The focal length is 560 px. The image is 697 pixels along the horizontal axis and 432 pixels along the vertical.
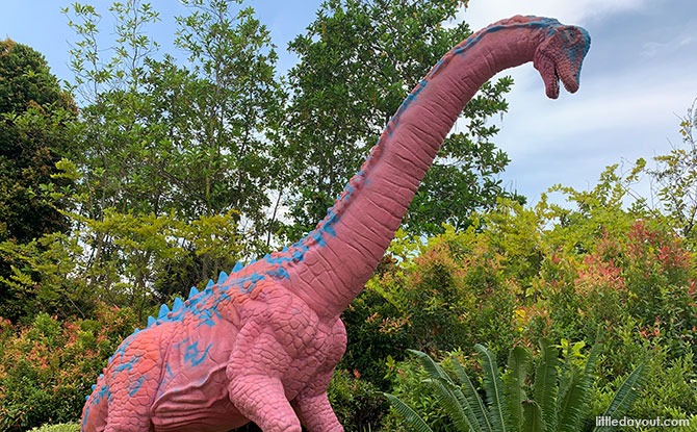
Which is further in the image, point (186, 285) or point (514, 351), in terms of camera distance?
point (186, 285)

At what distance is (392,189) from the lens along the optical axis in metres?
2.52

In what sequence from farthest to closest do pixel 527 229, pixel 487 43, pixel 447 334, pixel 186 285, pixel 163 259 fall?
pixel 186 285 > pixel 163 259 > pixel 527 229 > pixel 447 334 > pixel 487 43

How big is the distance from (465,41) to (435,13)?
6546 millimetres

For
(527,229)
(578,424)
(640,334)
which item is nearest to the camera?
(578,424)

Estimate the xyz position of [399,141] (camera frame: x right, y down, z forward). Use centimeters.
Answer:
(23, -34, 252)

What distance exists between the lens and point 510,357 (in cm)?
288

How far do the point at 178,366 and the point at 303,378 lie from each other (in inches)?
24.0

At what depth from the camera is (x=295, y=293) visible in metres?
2.61

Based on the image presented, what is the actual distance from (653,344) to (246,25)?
787 cm

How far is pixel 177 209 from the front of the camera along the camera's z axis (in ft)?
31.3

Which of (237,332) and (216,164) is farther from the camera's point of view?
(216,164)

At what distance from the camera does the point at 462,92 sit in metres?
2.46

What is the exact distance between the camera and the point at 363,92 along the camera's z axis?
321 inches

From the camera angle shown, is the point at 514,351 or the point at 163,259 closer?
the point at 514,351

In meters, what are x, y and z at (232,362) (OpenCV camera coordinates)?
(-0.52, 0.65, 2.48)

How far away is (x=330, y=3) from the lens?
9.07m

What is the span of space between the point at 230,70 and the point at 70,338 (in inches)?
190

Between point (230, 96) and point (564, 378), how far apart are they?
23.7 feet

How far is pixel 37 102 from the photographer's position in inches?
408

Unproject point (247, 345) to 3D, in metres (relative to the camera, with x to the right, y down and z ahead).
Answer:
(-0.45, 0.58, 2.49)

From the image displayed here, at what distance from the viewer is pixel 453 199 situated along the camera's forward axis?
319 inches

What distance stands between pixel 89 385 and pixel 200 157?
3.58 metres
